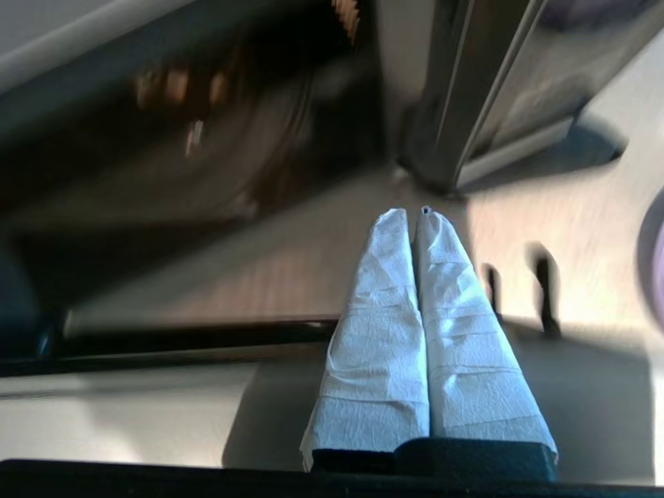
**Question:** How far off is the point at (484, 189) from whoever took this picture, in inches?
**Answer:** 14.7

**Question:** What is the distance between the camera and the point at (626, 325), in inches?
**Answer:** 14.0

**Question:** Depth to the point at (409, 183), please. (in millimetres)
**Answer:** 385

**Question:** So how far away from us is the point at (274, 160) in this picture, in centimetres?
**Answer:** 35.8

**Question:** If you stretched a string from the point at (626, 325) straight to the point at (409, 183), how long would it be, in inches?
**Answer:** 8.7

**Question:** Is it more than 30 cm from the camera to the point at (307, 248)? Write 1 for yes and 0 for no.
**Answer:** 1

